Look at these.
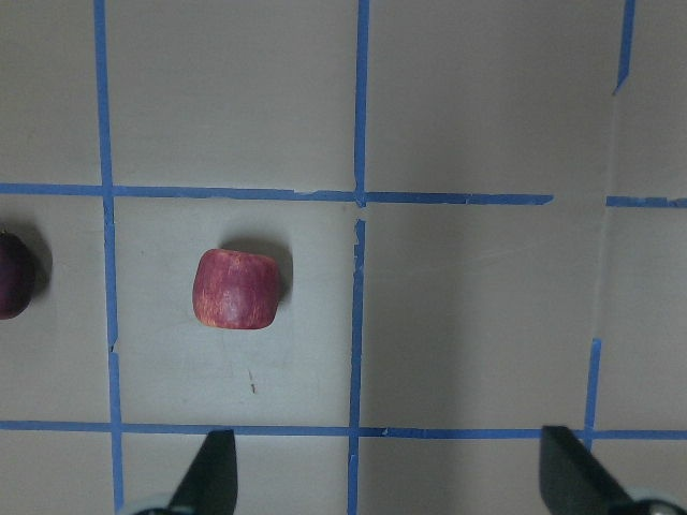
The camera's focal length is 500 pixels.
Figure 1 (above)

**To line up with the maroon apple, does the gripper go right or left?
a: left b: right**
a

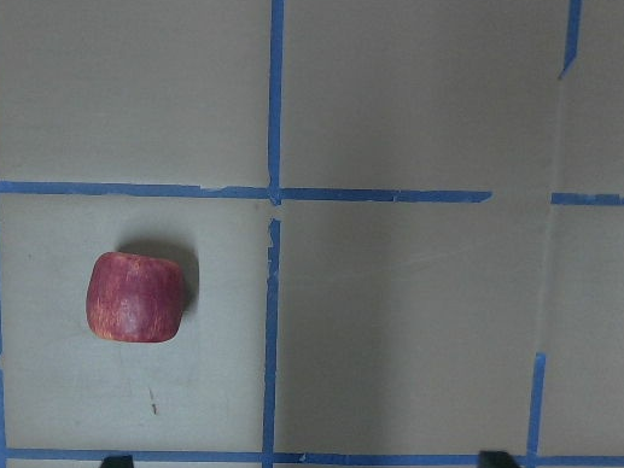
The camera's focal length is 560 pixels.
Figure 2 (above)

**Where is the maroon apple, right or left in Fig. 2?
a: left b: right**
a

